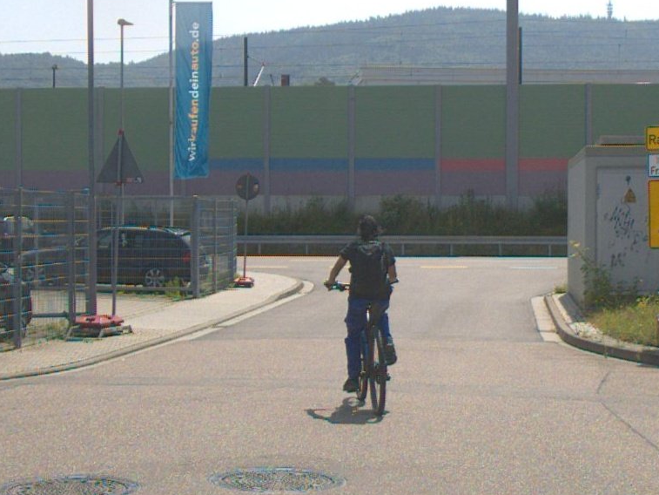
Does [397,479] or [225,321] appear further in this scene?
[225,321]

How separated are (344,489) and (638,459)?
7.88 feet

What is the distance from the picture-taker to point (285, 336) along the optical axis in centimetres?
2108

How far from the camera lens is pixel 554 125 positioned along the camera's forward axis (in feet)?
197

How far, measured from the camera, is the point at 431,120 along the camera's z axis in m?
60.7

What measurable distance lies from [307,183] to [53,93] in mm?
12152

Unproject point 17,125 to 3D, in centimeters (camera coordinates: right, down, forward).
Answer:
(-1396, -520, 6345)

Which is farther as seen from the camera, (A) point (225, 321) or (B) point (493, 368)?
(A) point (225, 321)

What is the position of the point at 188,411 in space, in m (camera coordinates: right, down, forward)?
(-1.19, 1.32, 11.93)

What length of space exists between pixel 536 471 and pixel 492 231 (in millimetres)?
50514

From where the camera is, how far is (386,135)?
61.0 meters

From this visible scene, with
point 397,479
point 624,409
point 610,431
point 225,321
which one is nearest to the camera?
point 397,479

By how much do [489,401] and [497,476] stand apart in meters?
4.03

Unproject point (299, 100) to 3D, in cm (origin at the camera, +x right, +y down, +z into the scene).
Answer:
(-133, -613, 6152)

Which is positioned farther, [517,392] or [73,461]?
[517,392]

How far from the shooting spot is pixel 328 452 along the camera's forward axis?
9.55 metres

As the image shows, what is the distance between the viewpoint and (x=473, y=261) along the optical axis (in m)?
47.3

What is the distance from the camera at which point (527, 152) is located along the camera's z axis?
60117 millimetres

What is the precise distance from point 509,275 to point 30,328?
2263 cm

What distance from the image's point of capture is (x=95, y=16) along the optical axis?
72.9 ft

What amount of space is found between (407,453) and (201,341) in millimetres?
11035

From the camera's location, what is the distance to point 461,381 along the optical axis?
1462cm

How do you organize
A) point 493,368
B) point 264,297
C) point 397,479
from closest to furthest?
point 397,479, point 493,368, point 264,297
